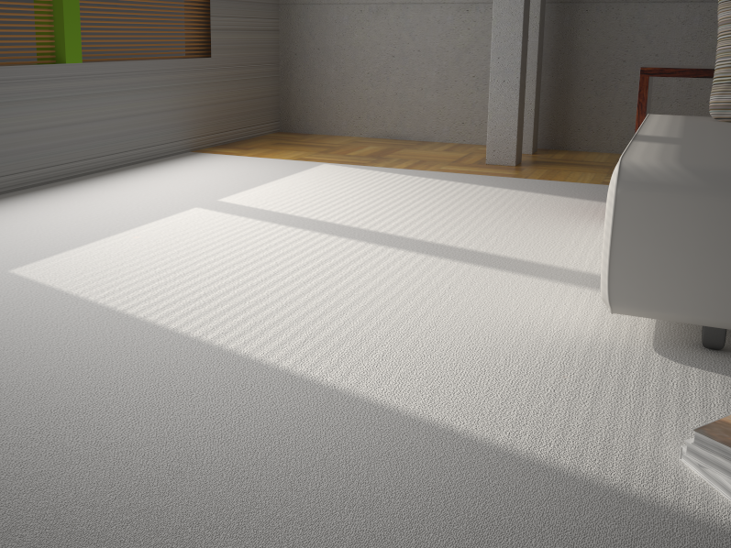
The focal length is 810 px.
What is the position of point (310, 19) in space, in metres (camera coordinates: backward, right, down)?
(-6.59, -0.46, -2.12)

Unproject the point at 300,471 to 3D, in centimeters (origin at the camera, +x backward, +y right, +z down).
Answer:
(-164, -13, 39)

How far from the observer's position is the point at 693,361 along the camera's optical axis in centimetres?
223

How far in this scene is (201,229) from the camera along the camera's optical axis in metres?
3.52

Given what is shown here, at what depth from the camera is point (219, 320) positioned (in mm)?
2443

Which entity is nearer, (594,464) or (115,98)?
(594,464)

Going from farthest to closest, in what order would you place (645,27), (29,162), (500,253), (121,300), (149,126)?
1. (645,27)
2. (149,126)
3. (29,162)
4. (500,253)
5. (121,300)

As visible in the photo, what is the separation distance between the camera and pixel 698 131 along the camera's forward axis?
9.51 feet

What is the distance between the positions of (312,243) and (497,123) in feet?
7.91

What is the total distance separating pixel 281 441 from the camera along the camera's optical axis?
5.76ft

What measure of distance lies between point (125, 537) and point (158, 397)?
545mm

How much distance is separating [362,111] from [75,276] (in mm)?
4159

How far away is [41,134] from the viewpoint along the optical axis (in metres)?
4.36

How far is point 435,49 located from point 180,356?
4.67m

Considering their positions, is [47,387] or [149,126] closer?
[47,387]

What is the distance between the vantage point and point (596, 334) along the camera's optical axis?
2411mm

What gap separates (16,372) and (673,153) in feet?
6.19

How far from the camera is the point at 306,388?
2.01 meters

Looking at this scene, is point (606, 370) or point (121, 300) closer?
point (606, 370)

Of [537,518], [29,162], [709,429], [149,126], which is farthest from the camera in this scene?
[149,126]

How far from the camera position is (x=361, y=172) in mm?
5004

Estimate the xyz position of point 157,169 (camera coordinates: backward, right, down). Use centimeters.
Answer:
(-501, -131, -66)

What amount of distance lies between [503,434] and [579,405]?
25 cm
